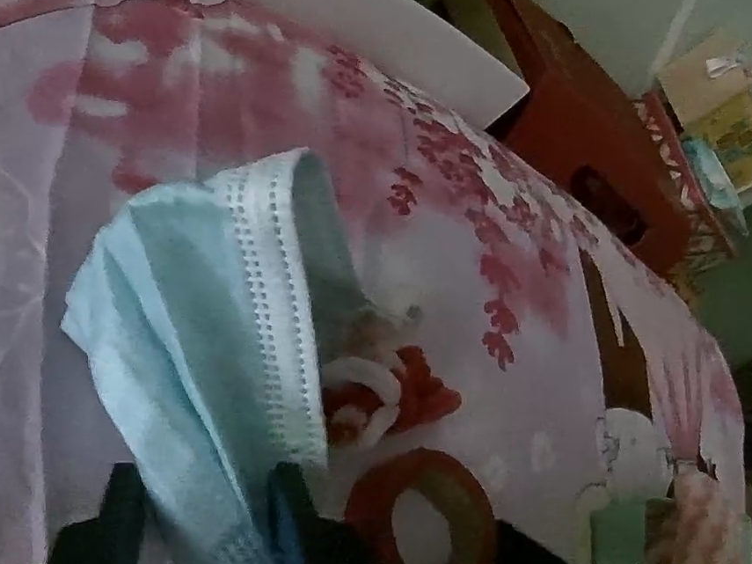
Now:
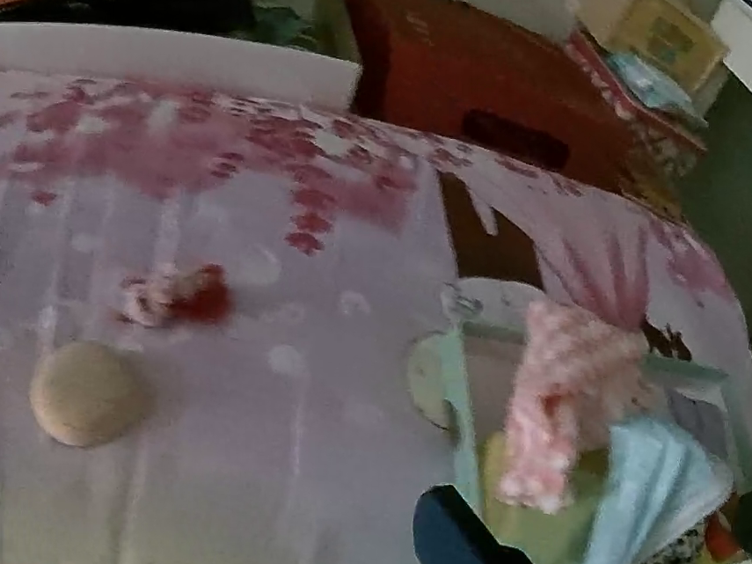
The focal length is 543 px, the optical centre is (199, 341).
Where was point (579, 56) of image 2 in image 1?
[651, 121]
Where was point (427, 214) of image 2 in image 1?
[581, 313]
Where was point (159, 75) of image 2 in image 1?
[281, 4]
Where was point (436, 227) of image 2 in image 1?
[589, 333]
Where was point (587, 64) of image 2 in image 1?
[659, 134]
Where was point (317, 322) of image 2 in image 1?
[517, 484]
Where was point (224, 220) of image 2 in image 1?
[418, 295]
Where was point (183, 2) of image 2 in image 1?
out of view
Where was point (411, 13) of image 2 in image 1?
[538, 27]
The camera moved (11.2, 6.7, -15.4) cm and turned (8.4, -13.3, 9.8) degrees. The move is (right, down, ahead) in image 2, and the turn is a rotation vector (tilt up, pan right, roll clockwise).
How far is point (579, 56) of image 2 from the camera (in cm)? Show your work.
Match in image 1: (651, 121)
Lens distortion: too large to triangulate
Depth by eye ≈ 54.1 cm
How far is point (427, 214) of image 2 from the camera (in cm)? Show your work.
Match in image 1: (581, 313)
Lens distortion: too large to triangulate
Depth by eye ≈ 36.1 cm
